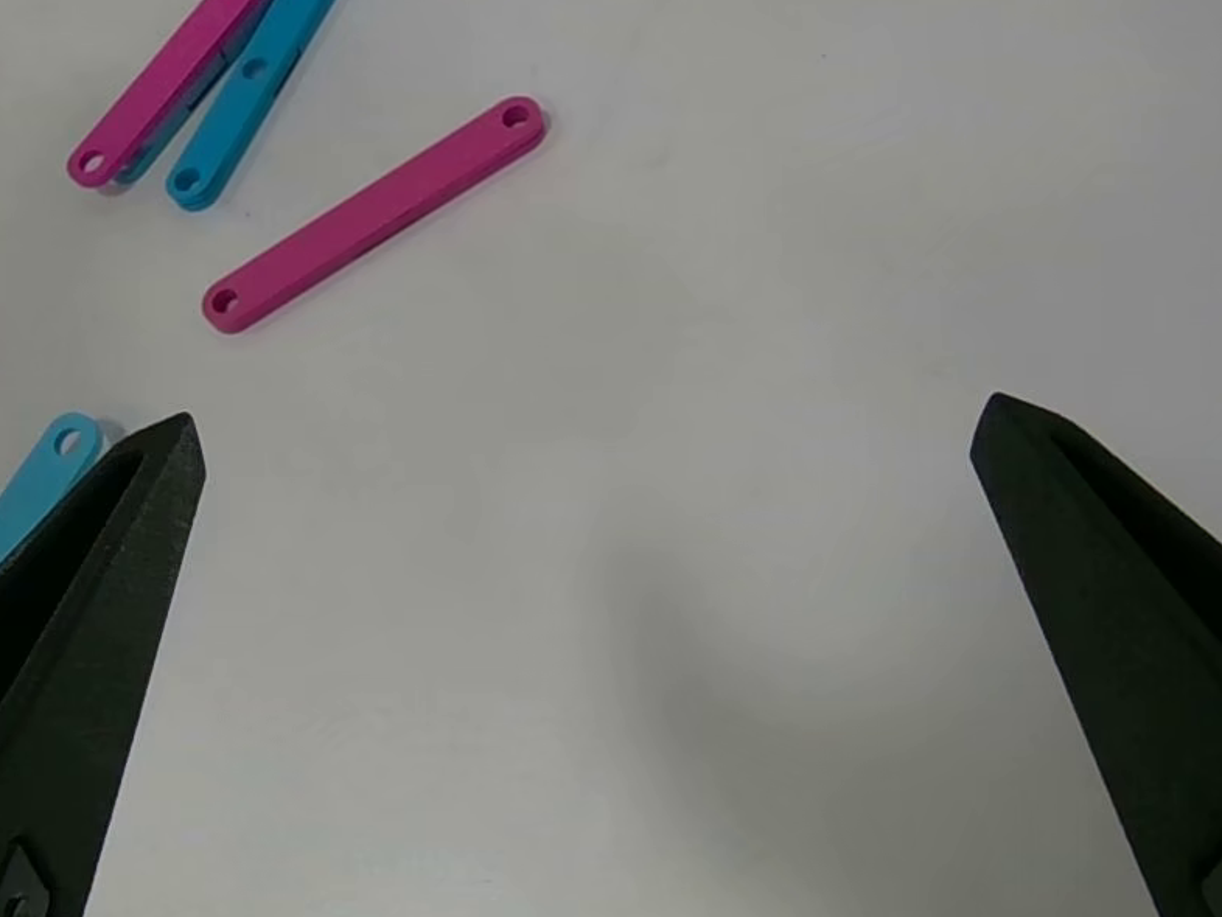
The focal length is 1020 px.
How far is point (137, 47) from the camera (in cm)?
39.5
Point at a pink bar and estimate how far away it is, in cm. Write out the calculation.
Location: (445, 171)
Endpoints: (209, 318), (541, 110)
Span in the image = sqrt((541 - 209)^2 + (318 - 110)^2) = 392 px
True span: about 12.8 cm
Depth = focal length * true span / span in the image = 1020 * 12.8 / 392 = 33.3 cm
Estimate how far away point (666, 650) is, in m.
0.262
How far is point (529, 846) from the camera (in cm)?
25.0
